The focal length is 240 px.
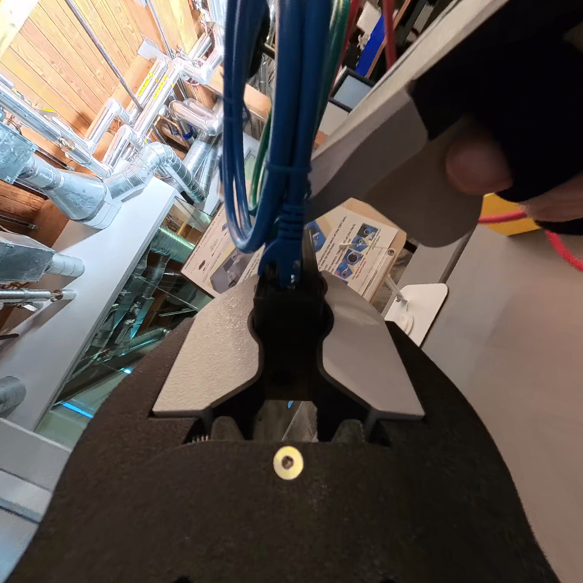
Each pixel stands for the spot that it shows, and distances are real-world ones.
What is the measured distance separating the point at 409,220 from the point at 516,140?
3.2cm

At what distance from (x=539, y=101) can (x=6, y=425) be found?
387.7 centimetres

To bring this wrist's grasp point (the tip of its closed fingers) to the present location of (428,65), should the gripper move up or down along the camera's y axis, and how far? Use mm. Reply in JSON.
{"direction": "up", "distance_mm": 44}

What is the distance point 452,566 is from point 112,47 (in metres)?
3.804

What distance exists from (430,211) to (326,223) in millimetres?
410

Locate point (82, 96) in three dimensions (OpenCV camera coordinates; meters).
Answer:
(-2.022, -1.890, 2.366)

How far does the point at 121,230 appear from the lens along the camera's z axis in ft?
8.576

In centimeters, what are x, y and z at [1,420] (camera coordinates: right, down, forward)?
(-280.2, 124.6, 236.5)

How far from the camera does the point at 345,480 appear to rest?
0.047 metres

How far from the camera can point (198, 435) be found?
0.063 meters

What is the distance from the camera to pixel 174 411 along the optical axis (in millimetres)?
62

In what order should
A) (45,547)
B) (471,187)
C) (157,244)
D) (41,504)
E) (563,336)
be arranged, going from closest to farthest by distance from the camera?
(45,547), (471,187), (563,336), (41,504), (157,244)

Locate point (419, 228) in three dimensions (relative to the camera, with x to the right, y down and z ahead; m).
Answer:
(0.047, -0.023, 0.090)

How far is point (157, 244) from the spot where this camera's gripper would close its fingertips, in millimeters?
4223

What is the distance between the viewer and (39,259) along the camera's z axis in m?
2.010

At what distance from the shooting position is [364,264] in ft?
1.471

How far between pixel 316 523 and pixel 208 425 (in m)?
0.034

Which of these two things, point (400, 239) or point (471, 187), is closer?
point (471, 187)

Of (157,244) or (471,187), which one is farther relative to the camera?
(157,244)

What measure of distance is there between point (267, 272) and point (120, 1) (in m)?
3.765

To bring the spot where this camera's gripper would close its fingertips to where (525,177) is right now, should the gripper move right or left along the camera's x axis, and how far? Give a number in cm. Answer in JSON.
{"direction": "right", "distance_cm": 7.1}

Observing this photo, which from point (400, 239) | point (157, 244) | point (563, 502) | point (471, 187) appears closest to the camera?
point (471, 187)

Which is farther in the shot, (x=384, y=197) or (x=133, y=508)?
(x=384, y=197)

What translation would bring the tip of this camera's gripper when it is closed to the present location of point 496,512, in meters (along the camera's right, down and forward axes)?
(0.040, 0.051, -0.097)

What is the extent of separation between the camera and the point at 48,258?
6.838ft

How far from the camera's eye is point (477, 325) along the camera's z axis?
1.198 feet

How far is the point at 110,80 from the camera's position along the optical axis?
2.535m
